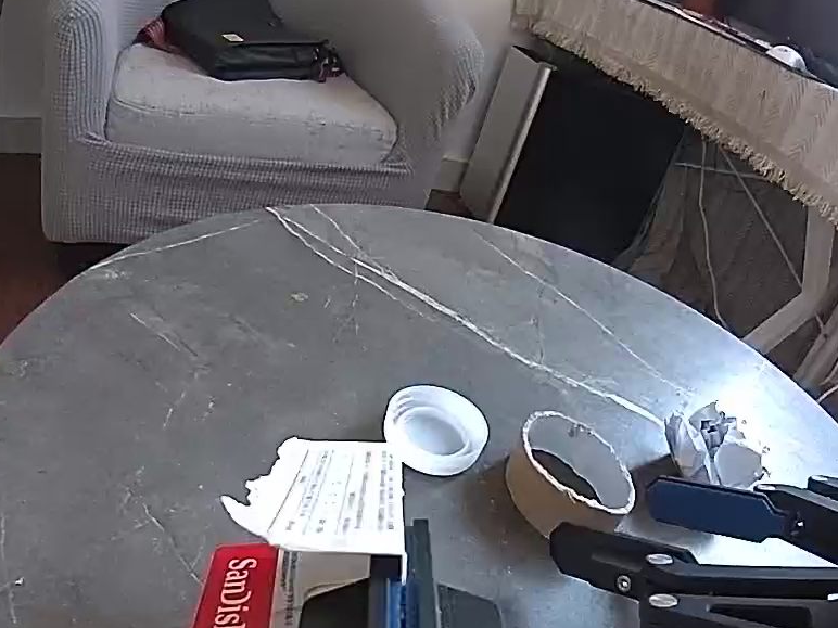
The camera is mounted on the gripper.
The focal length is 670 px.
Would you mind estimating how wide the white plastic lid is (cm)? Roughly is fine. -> 4 centimeters.
